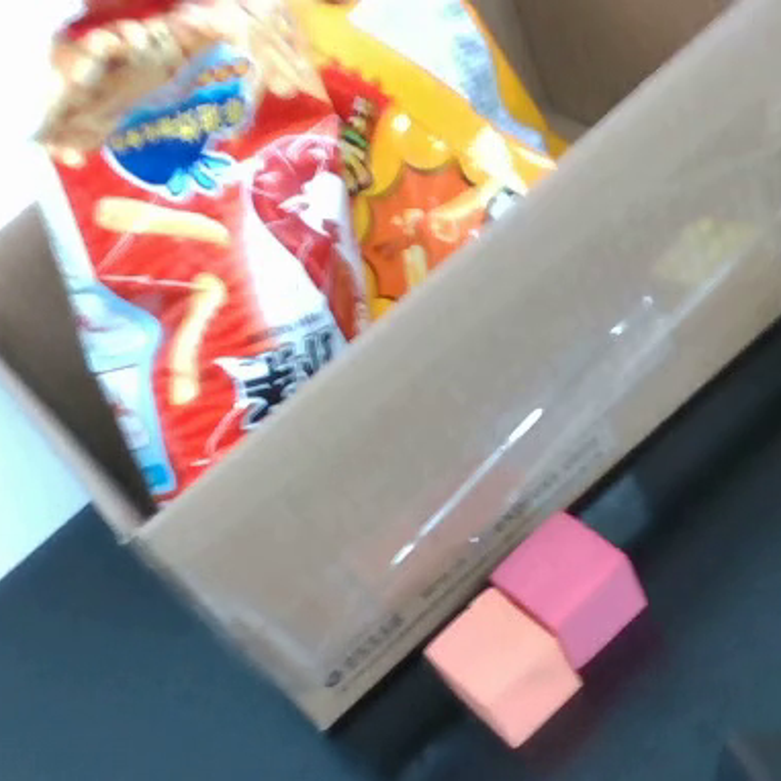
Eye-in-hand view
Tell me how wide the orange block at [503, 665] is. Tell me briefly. A grasp on the orange block at [503, 665] requires a jaw opening of about 5.0 centimetres.
